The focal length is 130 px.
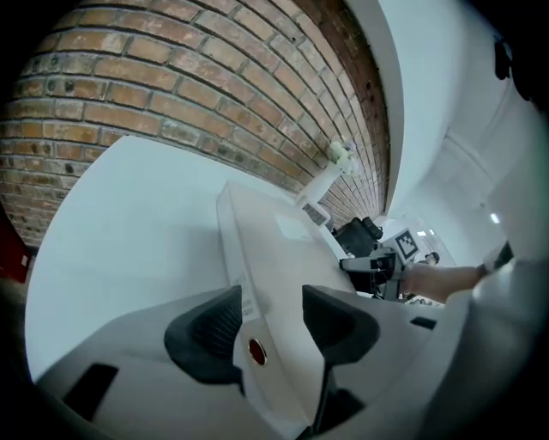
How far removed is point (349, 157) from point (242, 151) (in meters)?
0.415

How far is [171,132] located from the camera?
25.8cm

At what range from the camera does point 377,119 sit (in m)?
0.493

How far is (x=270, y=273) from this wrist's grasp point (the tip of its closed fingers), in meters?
0.027

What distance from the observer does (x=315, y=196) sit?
0.568 meters

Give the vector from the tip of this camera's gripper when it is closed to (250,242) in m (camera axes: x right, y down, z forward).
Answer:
(-0.035, -0.028, 0.037)

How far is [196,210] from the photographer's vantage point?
0.209m

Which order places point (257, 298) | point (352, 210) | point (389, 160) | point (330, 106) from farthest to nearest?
point (352, 210) → point (389, 160) → point (330, 106) → point (257, 298)

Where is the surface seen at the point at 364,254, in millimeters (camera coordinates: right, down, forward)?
(1100, 416, 1378)

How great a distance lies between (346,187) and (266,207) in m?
0.903

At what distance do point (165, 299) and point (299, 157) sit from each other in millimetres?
592

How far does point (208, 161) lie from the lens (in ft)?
1.131

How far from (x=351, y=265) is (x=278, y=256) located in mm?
189

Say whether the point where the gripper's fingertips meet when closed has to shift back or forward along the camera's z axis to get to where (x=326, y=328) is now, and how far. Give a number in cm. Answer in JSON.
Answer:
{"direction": "back", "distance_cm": 4.8}

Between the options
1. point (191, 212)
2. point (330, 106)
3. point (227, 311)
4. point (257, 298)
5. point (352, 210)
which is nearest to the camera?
point (227, 311)

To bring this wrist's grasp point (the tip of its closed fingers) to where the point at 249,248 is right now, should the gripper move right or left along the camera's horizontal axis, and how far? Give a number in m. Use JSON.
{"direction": "left", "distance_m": 0.036}

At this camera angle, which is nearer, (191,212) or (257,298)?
(257,298)

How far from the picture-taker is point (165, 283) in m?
0.110

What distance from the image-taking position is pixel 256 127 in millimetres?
358

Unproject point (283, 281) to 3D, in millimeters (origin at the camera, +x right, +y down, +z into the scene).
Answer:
(9, 61, 124)

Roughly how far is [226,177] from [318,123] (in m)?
0.407

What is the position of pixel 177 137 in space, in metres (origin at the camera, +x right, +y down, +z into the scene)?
(-0.267, -0.230, 0.276)

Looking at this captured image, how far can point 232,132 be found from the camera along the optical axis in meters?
0.339

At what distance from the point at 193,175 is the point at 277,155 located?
323mm

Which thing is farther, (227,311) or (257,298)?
(257,298)

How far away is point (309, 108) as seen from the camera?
36.5 cm

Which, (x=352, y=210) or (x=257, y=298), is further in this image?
(x=352, y=210)
